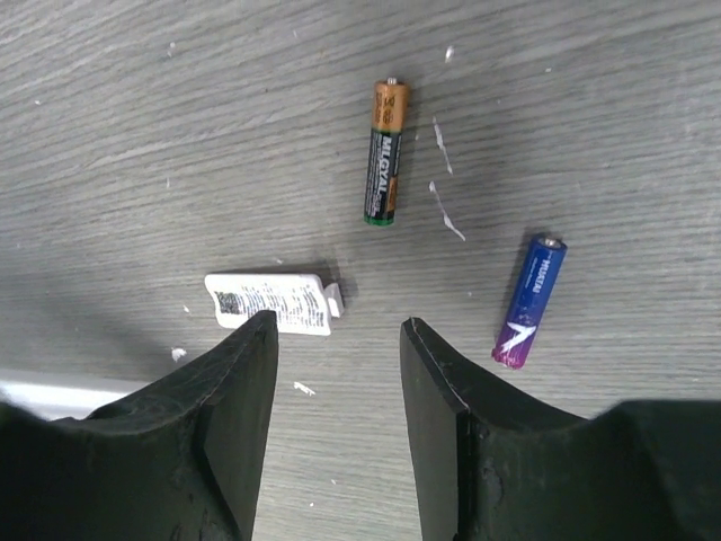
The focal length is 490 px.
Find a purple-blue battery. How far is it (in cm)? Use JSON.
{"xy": [545, 250], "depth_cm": 13.7}
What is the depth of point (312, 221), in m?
0.171
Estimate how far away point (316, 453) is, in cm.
21.9
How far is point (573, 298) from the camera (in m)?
0.148
